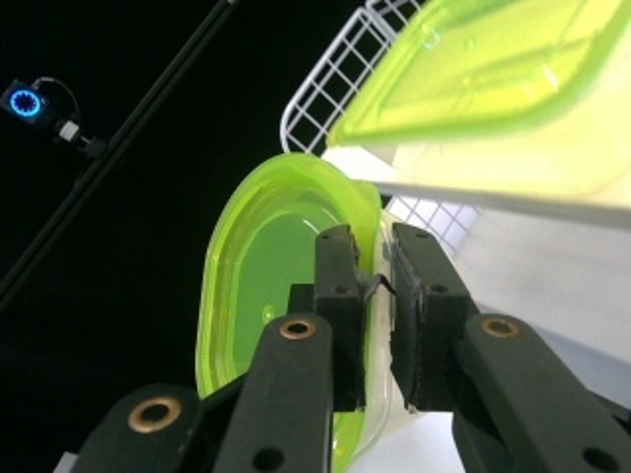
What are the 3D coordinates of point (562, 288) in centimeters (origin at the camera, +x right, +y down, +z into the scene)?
(20.0, 4.2, 33.7)

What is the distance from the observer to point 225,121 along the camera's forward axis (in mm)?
1174

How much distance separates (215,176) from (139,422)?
1.18m

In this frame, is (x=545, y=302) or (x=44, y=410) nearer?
(x=545, y=302)

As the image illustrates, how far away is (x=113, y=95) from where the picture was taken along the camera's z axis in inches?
42.29

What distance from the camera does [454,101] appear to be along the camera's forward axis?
0.16m

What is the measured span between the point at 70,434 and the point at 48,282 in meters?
0.45

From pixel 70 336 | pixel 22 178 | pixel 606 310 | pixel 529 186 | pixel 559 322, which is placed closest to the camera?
pixel 529 186

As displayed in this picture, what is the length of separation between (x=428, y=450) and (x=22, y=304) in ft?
3.60

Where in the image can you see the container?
[517,60]

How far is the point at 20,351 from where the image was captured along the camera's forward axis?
1113 mm

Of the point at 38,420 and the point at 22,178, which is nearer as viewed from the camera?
the point at 22,178

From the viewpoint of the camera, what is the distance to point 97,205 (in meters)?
1.11

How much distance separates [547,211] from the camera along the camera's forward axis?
165mm

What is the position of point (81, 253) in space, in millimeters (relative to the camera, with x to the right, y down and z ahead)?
(-594, 43, 1115)

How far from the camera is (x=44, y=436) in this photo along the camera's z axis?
46.99 inches

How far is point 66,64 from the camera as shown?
1.03 m

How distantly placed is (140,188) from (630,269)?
1.08 m
